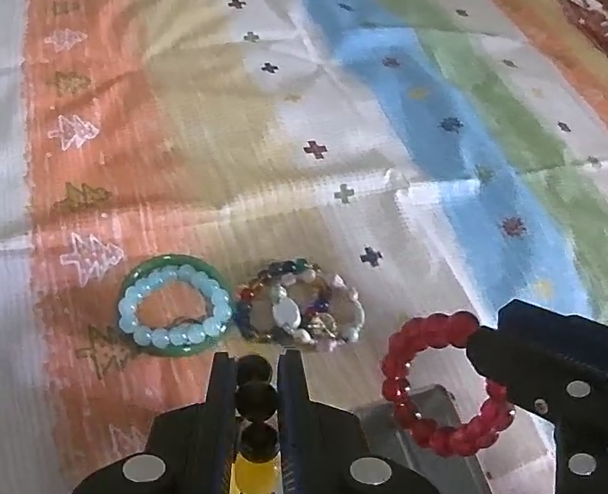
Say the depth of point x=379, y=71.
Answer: Around 52.0 centimeters.
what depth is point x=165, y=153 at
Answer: Around 40.0 centimeters.
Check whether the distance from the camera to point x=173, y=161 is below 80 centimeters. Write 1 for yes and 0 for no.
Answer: 1
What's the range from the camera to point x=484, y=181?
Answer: Around 44.8 centimeters.
